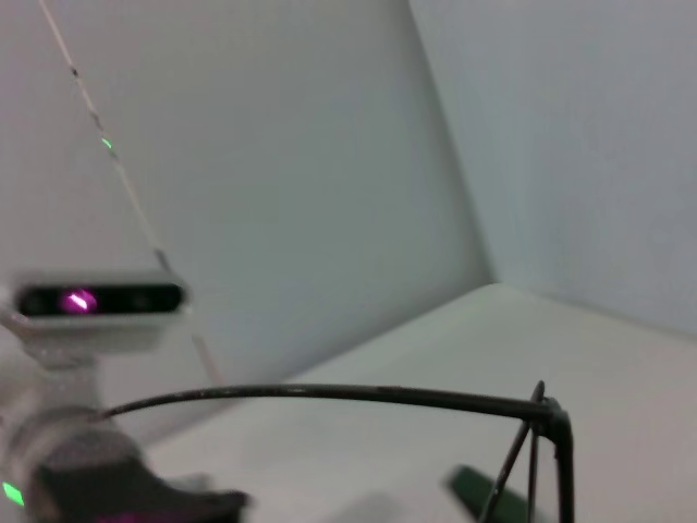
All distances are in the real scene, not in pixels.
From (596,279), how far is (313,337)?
33.0 centimetres

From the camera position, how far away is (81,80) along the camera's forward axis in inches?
25.27

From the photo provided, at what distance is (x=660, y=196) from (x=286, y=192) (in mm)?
382

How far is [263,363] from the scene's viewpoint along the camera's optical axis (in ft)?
2.551

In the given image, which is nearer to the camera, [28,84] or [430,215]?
[28,84]

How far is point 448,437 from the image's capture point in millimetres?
568

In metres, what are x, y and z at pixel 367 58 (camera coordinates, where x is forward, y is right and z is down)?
(0.742, 0.013, -0.230)

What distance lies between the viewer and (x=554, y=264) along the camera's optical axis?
71.8cm

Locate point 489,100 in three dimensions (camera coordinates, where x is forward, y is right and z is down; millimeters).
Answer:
(695, 141, -171)

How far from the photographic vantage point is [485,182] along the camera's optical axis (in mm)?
774

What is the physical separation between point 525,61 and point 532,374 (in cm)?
29.3

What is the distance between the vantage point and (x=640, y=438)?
49.7cm

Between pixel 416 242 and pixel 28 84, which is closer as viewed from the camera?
pixel 28 84

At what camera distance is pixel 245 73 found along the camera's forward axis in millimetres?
695

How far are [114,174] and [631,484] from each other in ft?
1.754

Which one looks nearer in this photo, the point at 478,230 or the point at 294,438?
the point at 294,438

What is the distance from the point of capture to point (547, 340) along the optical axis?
679 mm

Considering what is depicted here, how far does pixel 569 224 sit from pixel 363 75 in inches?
11.01

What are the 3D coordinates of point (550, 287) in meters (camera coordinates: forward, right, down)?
(0.748, 0.220, 0.027)

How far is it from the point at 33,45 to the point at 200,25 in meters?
0.157

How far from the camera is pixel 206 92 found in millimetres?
684
